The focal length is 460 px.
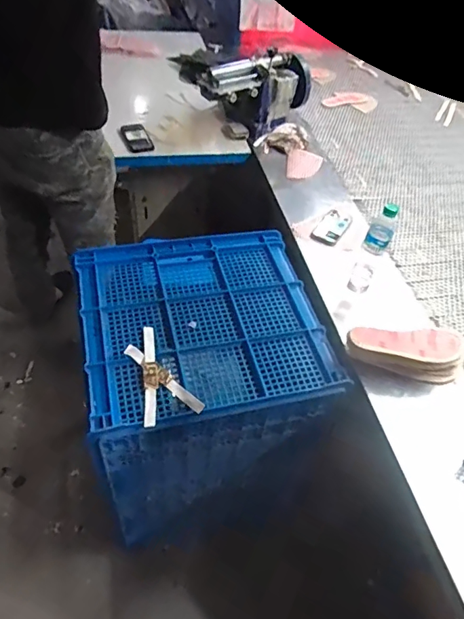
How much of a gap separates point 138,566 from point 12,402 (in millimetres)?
778

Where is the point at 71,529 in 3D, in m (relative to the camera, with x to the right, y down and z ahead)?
(-0.502, 0.686, 1.433)

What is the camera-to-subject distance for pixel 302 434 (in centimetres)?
130.7

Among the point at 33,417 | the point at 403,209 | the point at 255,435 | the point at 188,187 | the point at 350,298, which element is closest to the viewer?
the point at 255,435

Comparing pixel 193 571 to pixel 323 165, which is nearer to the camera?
pixel 193 571

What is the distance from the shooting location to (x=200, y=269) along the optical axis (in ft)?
3.792

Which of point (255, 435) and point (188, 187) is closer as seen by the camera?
point (255, 435)

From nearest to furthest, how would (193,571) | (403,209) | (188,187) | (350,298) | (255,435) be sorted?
1. (255,435)
2. (350,298)
3. (193,571)
4. (403,209)
5. (188,187)

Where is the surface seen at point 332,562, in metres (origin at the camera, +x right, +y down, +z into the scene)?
(0.281, 0.709, 1.285)

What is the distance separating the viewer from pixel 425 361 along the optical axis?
3.123 ft

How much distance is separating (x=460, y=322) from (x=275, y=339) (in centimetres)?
49.6

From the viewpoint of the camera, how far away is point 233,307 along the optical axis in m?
1.081

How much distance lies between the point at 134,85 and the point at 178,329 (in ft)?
4.912

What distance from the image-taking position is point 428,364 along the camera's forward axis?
959mm

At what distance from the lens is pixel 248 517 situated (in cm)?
131.6

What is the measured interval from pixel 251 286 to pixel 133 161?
75.4 cm

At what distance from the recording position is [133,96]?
2042 mm

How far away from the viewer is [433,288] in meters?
1.240

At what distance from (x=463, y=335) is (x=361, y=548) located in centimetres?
66.9

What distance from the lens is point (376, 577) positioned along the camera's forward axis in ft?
4.268

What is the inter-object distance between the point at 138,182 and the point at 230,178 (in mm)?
391

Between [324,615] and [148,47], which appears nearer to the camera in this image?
[324,615]

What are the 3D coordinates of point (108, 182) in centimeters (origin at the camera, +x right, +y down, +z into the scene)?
(-38.6, -39.4, 142.8)
